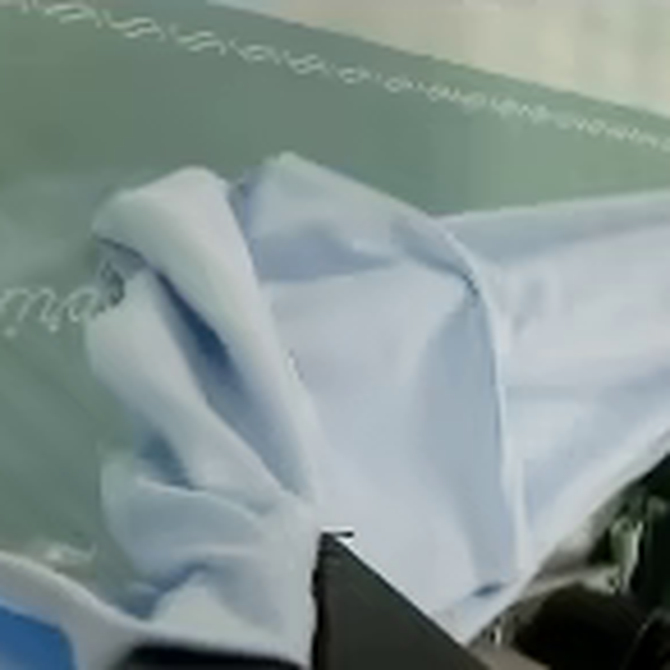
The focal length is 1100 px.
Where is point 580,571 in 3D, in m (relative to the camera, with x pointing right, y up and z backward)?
(0.173, -0.166, -0.769)

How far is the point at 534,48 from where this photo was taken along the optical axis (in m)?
0.707

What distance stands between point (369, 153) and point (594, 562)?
1.206 ft

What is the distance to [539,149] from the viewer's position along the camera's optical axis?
71.8cm

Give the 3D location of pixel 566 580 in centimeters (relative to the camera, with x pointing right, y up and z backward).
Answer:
(15.9, -16.8, -75.0)

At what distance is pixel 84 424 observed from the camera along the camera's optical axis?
0.469 meters

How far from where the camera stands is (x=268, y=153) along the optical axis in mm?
544

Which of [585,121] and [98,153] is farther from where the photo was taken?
[585,121]

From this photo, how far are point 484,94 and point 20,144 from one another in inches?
12.61

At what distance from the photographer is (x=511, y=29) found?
68.9 centimetres

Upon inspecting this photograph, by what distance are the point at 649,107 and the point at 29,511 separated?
56.5 centimetres

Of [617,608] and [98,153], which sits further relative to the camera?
[617,608]

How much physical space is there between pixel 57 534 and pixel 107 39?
0.694 feet

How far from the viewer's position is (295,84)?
0.557 meters

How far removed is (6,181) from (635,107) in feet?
1.680

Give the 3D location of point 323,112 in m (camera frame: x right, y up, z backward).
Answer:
(-0.006, 0.114, -0.571)

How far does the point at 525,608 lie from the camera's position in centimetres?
71.3

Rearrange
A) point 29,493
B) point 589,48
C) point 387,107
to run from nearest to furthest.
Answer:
point 29,493, point 387,107, point 589,48

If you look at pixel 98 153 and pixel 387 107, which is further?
pixel 387 107

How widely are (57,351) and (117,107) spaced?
108 millimetres

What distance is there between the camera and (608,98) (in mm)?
776

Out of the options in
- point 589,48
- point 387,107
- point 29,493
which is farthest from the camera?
point 589,48

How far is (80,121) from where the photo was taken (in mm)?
465
